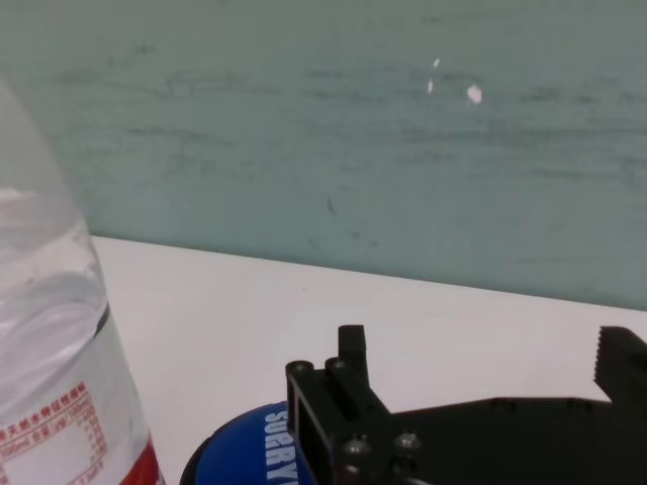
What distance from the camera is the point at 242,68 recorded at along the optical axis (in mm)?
419

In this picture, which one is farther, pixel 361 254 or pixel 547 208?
pixel 361 254

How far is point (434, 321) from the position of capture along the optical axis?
1.204 ft

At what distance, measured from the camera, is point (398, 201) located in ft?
1.315

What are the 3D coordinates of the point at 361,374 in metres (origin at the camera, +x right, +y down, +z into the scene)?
(0.007, 0.029, 0.144)

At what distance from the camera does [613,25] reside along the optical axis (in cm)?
30.0

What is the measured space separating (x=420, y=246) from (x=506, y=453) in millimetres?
303

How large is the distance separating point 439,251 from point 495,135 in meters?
0.087

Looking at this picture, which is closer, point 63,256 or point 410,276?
point 63,256

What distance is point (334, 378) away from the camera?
0.455ft

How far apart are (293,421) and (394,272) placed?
0.283 meters

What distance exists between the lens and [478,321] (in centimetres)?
36.1

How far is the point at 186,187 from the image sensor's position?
1.627 ft

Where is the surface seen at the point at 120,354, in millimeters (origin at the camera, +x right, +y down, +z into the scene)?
(-52, 25, 151)

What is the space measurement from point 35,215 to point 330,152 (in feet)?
0.983

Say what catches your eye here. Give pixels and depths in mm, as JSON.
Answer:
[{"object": "button", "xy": [252, 455], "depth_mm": 222}, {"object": "bottle", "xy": [52, 333], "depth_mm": 126}]

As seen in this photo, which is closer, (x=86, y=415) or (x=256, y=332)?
(x=86, y=415)

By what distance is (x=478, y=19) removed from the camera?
0.329 m
